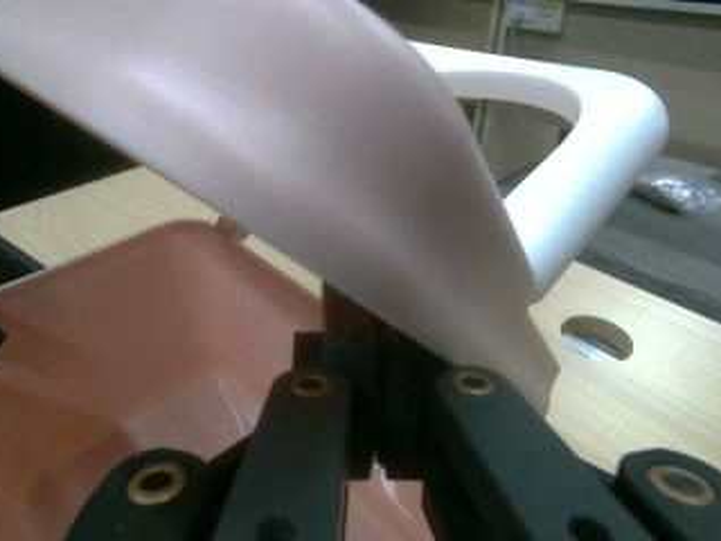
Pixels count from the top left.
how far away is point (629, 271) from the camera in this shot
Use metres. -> 1.59m
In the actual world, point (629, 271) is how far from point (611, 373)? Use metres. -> 1.39m
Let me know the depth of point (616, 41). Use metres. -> 1.39m
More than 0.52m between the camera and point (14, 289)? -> nope
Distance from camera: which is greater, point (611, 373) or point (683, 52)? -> point (683, 52)
